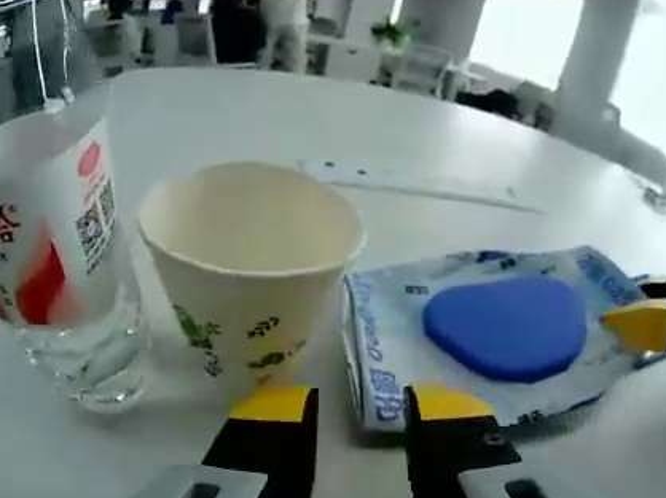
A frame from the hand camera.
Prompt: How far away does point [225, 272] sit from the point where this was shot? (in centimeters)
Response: I'd estimate 8.1 centimeters.

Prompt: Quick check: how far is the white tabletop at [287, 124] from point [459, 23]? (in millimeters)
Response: I get 4723 millimeters.

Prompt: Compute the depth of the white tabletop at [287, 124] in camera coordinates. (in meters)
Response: Roughly 0.429 meters.

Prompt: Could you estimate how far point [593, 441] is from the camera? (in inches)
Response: Point [593, 441] sits about 5.0 inches away.

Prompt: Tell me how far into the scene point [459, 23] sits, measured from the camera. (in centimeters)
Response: It's about 365.7 centimeters away.

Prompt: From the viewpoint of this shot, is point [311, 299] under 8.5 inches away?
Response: Yes

